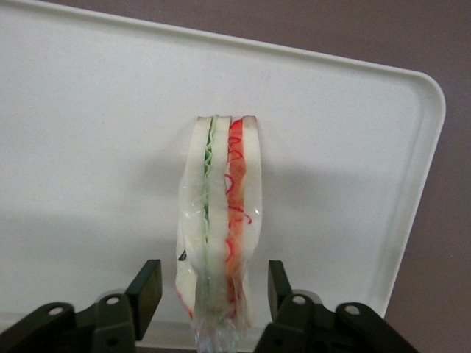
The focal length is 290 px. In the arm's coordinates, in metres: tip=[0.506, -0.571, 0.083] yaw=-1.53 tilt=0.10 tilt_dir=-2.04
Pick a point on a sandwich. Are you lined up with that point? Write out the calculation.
Sandwich: pixel (220, 220)
Spot straight below the gripper: (216, 271)
Offset right in the image ≈ 0.004 m
Offset up in the image ≈ 0.027 m
Image right, in the arm's axes = (cos(yaw), sin(yaw)) = (cos(-1.53), sin(-1.53)) = (0.041, -0.999)
Image up, in the arm's axes = (-sin(yaw), cos(yaw)) = (0.999, 0.041)
Move = offset right × image right + offset up × image up = 0.004 × (0.041, -0.999) + 0.027 × (0.999, 0.041) = (0.027, -0.003) m
New position = tip + move = (0.506, -0.571) + (0.027, -0.003) = (0.533, -0.574) m
Distance to move = √(0.027² + (-0.003)²) = 0.027 m
Lined up (within 0.02 m)? 0.027 ≥ 0.02, so no
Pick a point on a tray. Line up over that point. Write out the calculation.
Tray: pixel (89, 109)
Spot straight below the gripper: (216, 271)
Offset right in the image ≈ -0.091 m
Offset up in the image ≈ 0.093 m
Image right, in the arm's axes = (cos(yaw), sin(yaw)) = (cos(-1.53), sin(-1.53)) = (0.041, -0.999)
Image up, in the arm's axes = (-sin(yaw), cos(yaw)) = (0.999, 0.041)
Move = offset right × image right + offset up × image up = -0.091 × (0.041, -0.999) + 0.093 × (0.999, 0.041) = (0.089, 0.095) m
New position = tip + move = (0.506, -0.571) + (0.089, 0.095) = (0.595, -0.476) m
Distance to move = √(0.089² + 0.095²) = 0.130 m
Already lined up (within 0.02 m)? 0.130 ≥ 0.02, so no
